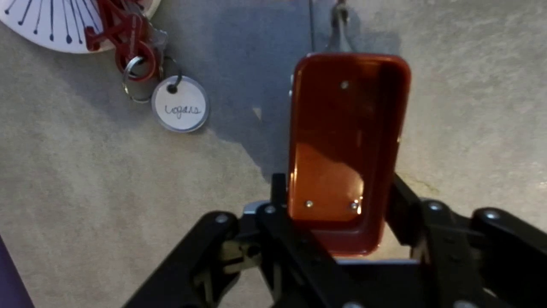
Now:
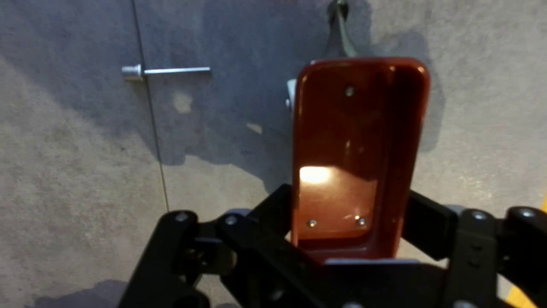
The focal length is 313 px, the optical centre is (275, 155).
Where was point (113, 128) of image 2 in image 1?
hidden
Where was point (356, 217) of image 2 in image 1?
moved
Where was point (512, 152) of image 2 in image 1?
out of view
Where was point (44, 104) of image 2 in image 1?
[241, 174]
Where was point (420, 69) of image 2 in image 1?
moved
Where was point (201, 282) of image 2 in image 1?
on the gripper
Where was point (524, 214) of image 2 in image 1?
on the gripper
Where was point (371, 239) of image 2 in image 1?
moved
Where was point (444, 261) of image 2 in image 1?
on the gripper
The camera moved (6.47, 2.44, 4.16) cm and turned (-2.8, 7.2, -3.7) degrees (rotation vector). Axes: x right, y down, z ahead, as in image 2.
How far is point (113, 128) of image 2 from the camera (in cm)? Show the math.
In image 1: hidden, so can't triangulate
Estimated depth ≈ 15.7 cm
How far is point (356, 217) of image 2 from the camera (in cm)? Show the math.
In image 1: it moved, so can't triangulate
Estimated depth ≈ 15.6 cm
